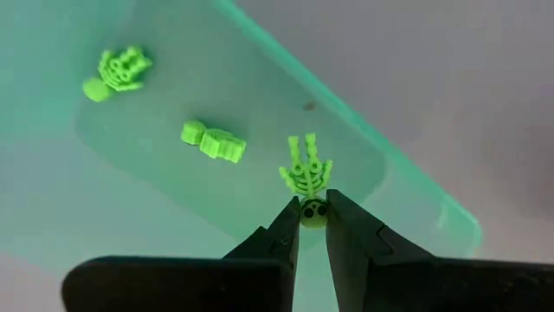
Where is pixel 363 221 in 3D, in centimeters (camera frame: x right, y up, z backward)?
(2.4, -1.8, -7.9)

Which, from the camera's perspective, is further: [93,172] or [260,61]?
[93,172]

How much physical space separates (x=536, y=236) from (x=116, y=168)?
0.918 ft

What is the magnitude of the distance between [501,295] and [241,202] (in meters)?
0.152

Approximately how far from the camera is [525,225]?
0.188 meters

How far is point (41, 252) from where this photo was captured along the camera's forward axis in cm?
19.3

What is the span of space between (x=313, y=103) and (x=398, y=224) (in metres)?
0.102

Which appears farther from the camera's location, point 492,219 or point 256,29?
point 492,219

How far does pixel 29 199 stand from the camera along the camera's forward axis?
0.575 feet

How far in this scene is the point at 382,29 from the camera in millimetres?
137

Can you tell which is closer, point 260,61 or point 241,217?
point 260,61

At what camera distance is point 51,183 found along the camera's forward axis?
17.0 cm

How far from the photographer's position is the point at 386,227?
2.99 inches

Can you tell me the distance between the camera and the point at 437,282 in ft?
0.134

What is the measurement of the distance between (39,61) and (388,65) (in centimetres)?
17.8

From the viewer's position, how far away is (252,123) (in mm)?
156

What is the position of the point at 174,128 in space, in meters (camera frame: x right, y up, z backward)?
(-0.059, 0.017, -0.156)

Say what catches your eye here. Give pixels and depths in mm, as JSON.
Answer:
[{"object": "green tray", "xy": [407, 177], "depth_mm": 172}, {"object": "green skeleton trinket", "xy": [308, 177], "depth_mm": 103}]
